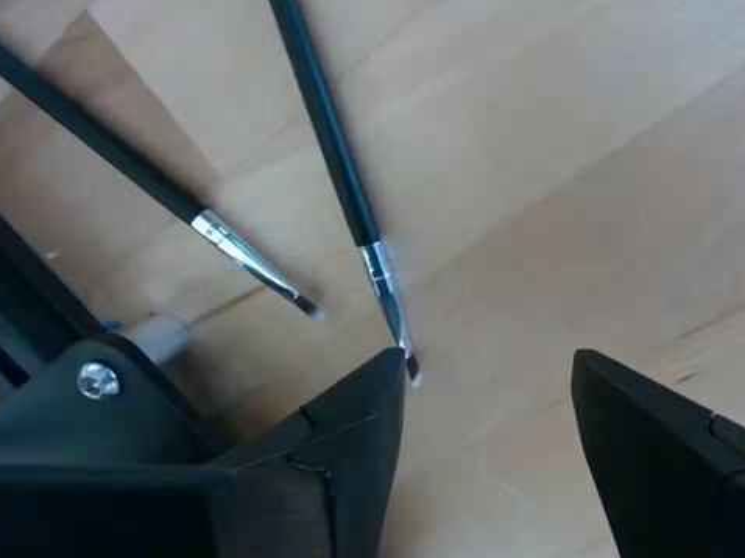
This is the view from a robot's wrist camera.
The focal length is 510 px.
- To slide the dark handle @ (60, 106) away from the silver ferrule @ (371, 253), which way should I push it, right or left, from the camera's view? Return JSON.
- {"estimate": "left"}
- Turned upside down by a half turn, would the image show the dark handle in its left half? Return JSON.
- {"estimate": "no"}
